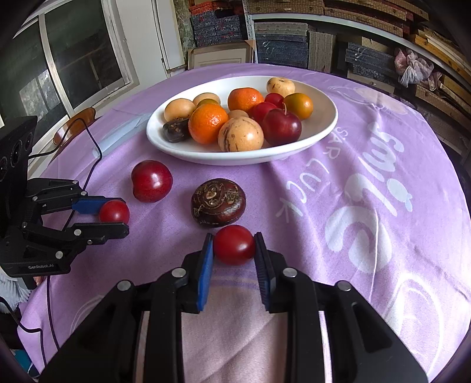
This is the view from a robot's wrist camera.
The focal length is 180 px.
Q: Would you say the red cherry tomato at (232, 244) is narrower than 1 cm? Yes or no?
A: no
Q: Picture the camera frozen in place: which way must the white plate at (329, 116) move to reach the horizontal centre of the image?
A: left
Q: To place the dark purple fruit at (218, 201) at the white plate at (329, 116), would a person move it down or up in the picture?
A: up
